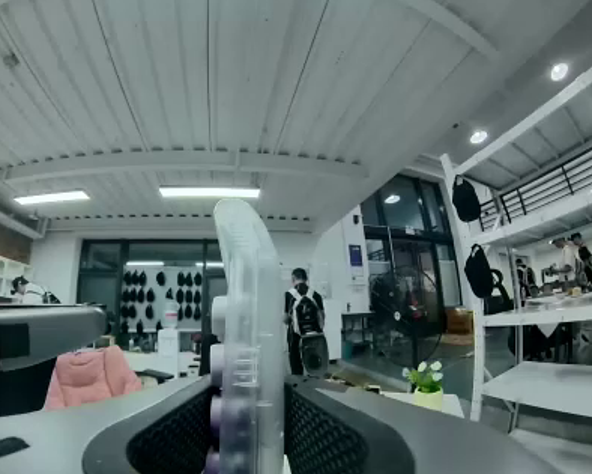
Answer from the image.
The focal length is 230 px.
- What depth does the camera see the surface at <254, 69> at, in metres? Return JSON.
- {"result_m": 1.563}
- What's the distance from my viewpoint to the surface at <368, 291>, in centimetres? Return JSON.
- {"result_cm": 449.5}
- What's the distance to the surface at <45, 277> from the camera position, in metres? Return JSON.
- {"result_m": 2.695}
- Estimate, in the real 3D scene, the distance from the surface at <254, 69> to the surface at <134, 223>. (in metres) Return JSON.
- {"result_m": 3.498}
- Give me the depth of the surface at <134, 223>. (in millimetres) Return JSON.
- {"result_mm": 3567}
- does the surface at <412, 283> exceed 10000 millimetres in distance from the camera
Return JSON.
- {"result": false}
